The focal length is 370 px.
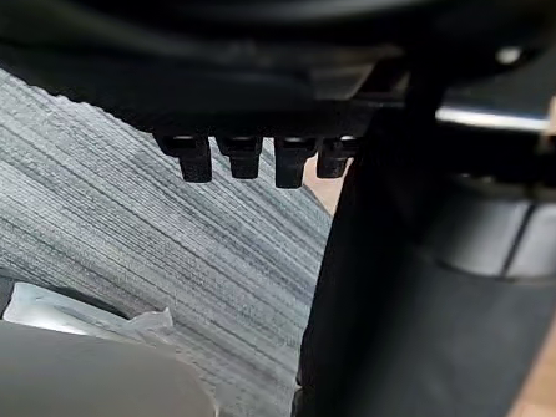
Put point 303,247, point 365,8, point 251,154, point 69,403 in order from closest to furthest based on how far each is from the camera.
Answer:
point 365,8 → point 69,403 → point 251,154 → point 303,247

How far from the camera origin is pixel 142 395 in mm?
124

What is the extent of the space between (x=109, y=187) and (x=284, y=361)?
34.2 cm

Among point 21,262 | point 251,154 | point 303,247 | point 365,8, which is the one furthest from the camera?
point 303,247

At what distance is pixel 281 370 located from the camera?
1.729 ft

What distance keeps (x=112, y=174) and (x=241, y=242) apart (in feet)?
0.616

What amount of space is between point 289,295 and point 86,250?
28.4cm

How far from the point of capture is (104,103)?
6.4 centimetres

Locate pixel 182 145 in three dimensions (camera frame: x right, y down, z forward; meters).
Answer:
(-0.030, -0.020, 0.117)

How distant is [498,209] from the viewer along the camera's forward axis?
3.8 centimetres

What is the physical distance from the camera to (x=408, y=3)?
43mm

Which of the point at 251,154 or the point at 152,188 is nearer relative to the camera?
the point at 251,154

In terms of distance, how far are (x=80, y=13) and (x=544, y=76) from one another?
0.057 metres

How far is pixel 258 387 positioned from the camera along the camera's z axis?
1.669 ft

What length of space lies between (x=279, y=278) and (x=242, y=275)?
61 millimetres

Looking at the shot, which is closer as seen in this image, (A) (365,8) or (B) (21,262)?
(A) (365,8)

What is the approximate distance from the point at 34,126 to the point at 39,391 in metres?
0.420

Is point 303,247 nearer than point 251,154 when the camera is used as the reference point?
No

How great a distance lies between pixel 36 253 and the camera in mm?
411

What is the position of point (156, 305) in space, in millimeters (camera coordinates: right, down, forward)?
(-156, 124, 463)

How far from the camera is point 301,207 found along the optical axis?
58.3 centimetres

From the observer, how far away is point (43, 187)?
0.425m

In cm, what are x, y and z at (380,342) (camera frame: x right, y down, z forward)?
(1.3, 1.7, 4.6)
